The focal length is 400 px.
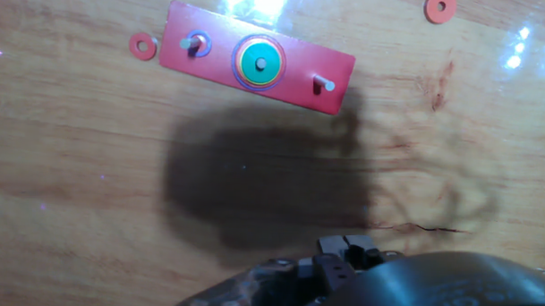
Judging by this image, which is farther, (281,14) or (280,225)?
(280,225)

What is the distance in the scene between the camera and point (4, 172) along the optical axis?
408mm

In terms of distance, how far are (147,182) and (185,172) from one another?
4.1 cm

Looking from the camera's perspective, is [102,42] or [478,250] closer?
[102,42]

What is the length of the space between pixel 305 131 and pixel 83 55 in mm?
224

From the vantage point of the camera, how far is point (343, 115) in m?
0.413

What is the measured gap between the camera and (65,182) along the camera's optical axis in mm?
414

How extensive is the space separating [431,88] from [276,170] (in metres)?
0.179

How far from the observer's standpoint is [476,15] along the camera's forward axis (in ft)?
1.294

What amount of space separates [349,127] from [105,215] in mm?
270

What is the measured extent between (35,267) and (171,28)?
29.4 cm

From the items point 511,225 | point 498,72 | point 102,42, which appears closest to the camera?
point 102,42

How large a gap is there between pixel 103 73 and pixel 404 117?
0.985 ft

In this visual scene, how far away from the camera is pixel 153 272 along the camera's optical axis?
0.446 meters

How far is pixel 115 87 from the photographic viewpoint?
39.2cm

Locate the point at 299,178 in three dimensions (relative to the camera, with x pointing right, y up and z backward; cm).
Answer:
(2.8, -2.7, -42.8)

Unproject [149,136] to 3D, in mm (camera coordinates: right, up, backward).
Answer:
(-124, 17, -407)

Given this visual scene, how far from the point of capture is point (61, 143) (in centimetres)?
40.4

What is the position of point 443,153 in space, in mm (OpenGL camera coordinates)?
(181, 0, -430)

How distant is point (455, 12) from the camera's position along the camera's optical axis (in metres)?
0.391

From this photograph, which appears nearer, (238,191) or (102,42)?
(102,42)

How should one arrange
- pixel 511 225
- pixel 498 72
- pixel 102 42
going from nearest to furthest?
pixel 102 42 < pixel 498 72 < pixel 511 225

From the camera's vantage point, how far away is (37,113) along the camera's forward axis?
394 mm
